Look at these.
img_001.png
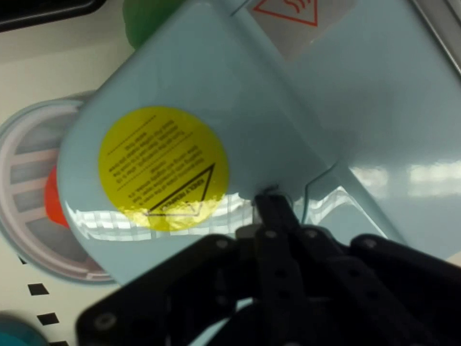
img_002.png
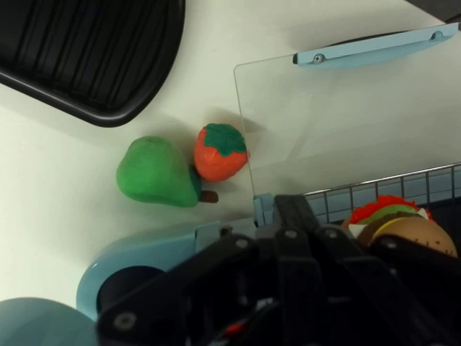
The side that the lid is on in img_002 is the right.
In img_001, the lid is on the left.
